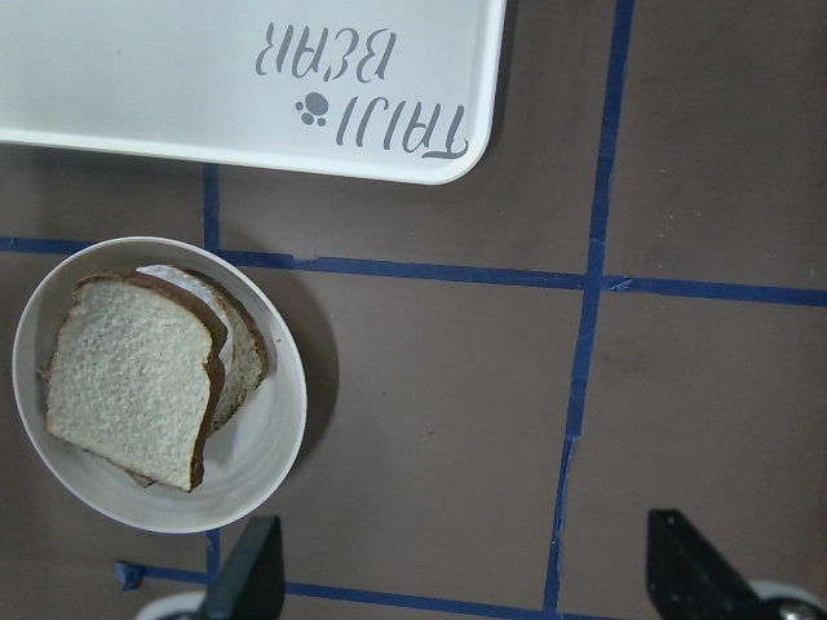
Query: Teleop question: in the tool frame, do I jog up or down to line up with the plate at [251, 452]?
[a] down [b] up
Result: a
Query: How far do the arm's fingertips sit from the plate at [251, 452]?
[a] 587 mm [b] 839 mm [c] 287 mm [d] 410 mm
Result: c
